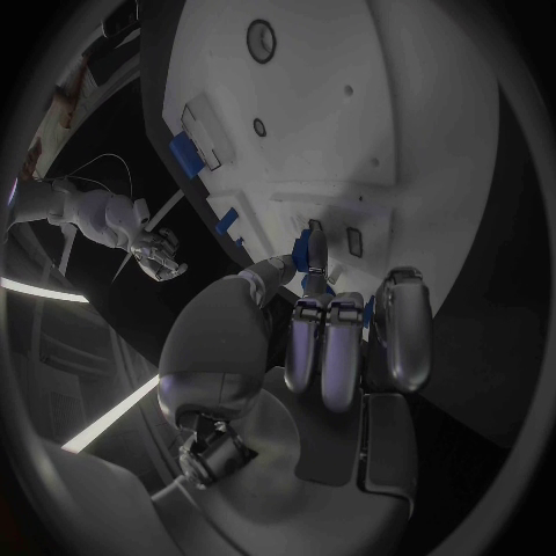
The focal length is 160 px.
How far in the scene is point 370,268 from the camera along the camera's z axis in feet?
0.38

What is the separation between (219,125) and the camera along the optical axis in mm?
127

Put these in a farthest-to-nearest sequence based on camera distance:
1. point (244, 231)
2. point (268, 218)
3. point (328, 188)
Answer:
point (244, 231) > point (268, 218) > point (328, 188)

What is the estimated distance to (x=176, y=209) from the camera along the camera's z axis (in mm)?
896

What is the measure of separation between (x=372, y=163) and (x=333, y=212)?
46mm

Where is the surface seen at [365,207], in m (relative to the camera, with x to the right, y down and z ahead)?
(0.054, -0.037, 0.089)

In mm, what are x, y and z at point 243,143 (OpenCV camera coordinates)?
(-36, -107, 130)

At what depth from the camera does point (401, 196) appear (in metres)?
0.07

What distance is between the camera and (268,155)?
0.368ft

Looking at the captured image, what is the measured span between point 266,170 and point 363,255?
0.10 meters

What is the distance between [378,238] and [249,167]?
137mm

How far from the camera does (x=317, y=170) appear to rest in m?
0.09

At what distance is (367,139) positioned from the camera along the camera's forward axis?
0.189 ft

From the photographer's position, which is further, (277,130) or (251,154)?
(251,154)

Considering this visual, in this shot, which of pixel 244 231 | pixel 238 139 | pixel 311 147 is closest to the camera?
pixel 311 147

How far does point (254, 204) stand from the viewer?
0.657 feet

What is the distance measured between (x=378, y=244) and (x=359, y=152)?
5.2 cm

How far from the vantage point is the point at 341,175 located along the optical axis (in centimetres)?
8.3

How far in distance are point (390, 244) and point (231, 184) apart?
0.681 feet

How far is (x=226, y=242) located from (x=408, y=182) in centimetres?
53.8

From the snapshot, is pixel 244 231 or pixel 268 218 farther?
pixel 244 231

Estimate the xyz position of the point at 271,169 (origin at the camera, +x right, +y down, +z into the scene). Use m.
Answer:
(-0.008, -0.075, 0.121)
